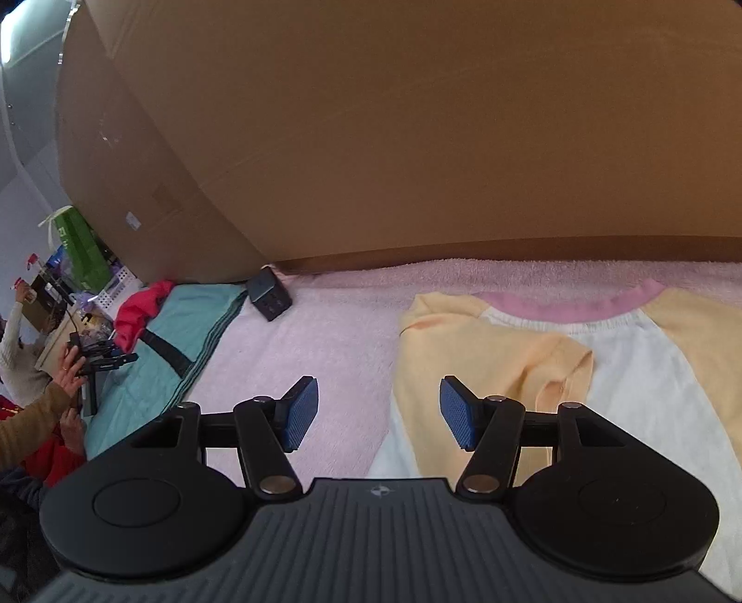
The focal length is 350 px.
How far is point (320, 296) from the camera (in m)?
0.389
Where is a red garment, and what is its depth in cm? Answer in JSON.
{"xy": [143, 306], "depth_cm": 74.3}
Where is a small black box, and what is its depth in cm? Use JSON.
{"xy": [269, 296], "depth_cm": 39.6}
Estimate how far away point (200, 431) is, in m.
0.076
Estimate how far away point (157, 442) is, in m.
0.073
